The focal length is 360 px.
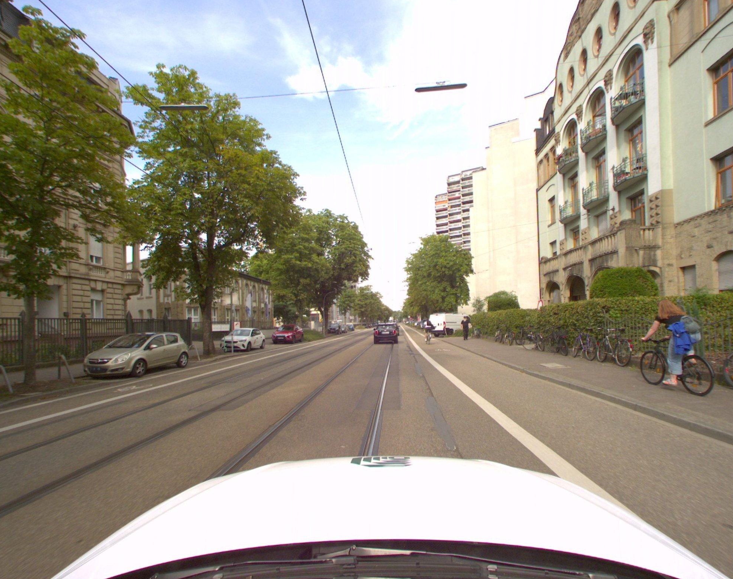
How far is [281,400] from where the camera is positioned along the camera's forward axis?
23.7 feet

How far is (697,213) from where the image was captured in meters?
14.5

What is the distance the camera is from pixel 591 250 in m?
18.9

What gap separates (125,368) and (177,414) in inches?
275

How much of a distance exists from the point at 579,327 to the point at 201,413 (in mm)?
11961

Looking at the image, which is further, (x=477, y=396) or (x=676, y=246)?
(x=676, y=246)

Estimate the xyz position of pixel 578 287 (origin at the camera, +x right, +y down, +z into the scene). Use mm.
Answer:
(13999, -95, 23565)

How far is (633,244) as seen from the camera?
1588 centimetres

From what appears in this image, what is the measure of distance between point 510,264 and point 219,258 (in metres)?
35.7

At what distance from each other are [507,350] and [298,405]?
1273 centimetres

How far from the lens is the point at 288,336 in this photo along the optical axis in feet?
99.9

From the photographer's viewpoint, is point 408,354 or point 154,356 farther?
point 408,354

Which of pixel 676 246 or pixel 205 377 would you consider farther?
pixel 676 246

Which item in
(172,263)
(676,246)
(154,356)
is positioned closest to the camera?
(154,356)

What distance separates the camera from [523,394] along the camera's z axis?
7.06 meters

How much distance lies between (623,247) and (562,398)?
12942 mm

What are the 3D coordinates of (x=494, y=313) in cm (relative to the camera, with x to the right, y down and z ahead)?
(856, 161, 2388)

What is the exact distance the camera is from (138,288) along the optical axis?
28.4 metres

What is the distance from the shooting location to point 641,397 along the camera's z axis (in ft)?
20.0

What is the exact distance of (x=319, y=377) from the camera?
10284 mm

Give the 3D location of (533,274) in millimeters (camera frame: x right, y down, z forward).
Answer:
(16863, -1428, 36290)

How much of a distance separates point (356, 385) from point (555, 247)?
25.6 m

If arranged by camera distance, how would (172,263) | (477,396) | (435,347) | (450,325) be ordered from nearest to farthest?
(477,396) → (172,263) → (435,347) → (450,325)
